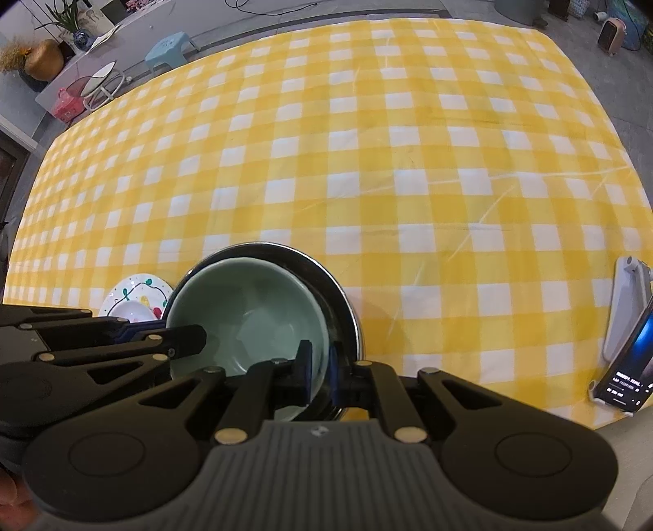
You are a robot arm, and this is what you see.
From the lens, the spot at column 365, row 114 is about 30 centimeters away.
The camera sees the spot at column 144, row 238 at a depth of 32 centimeters.
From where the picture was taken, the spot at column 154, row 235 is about 32 centimeters away.
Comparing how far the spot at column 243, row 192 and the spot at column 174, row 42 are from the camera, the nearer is the spot at column 243, row 192.
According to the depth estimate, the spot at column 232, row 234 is 30 centimeters from the camera.
